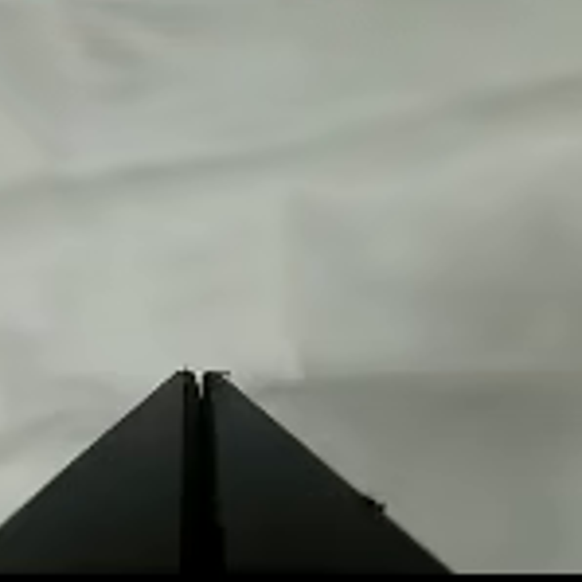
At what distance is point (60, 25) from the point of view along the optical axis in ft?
0.803

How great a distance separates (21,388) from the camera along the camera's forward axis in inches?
9.81

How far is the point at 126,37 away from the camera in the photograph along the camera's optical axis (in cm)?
25.8

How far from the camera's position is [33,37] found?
0.789ft

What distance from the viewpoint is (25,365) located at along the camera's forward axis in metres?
0.249

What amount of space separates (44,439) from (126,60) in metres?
0.108

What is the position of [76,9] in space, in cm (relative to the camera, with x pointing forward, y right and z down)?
(24.7, -5.8, -7.6)

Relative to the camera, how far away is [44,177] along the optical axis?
0.247 m

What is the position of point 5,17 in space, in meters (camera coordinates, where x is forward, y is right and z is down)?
(0.235, -0.073, -0.071)

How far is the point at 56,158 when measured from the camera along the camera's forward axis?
24.8cm

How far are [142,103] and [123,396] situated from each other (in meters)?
0.085

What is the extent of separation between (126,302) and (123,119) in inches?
2.06

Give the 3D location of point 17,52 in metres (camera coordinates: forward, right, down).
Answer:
(0.238, -0.071, -0.062)

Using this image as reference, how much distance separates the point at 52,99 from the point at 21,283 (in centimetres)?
5.0

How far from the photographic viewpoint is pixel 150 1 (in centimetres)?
26.2

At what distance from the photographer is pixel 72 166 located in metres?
0.251

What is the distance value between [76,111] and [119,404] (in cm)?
8.4
